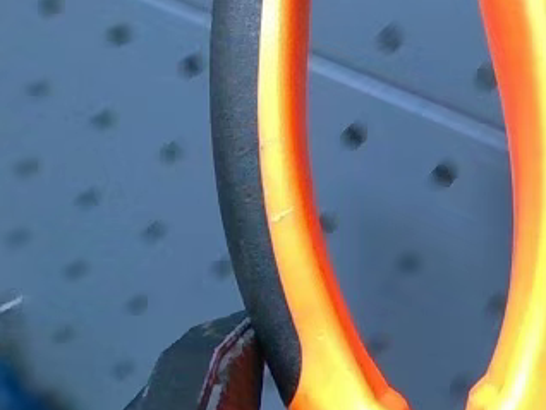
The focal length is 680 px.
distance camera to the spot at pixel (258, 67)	0.09 meters
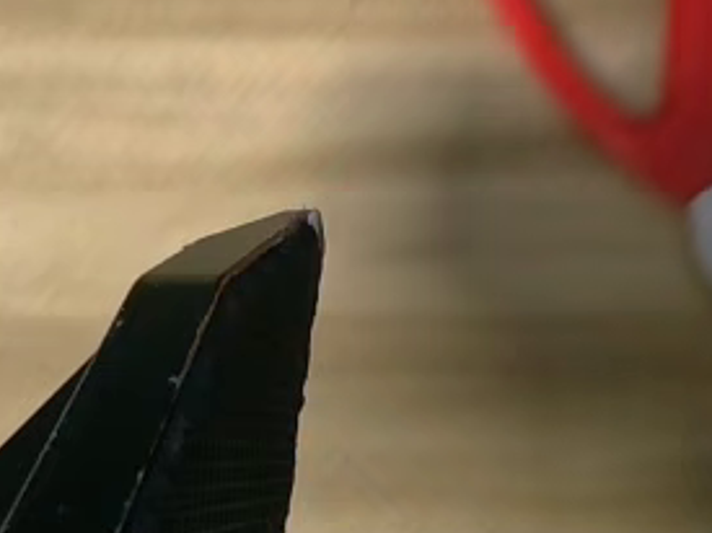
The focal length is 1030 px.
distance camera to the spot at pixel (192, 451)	0.07 meters
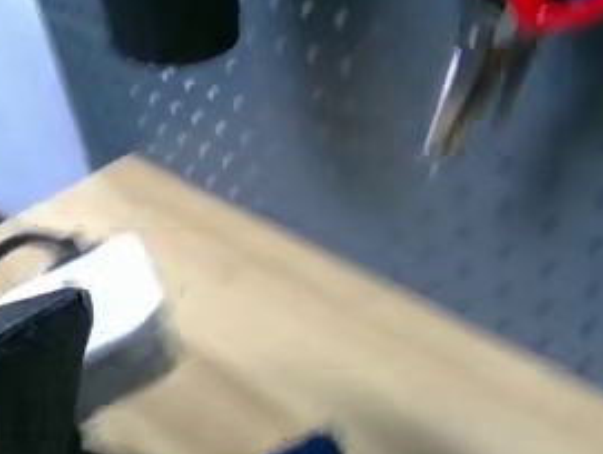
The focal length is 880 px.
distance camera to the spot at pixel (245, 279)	0.52 meters
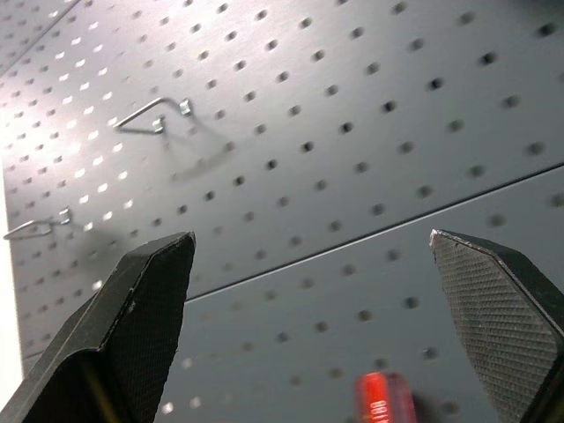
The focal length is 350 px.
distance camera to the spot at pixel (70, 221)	0.33 meters
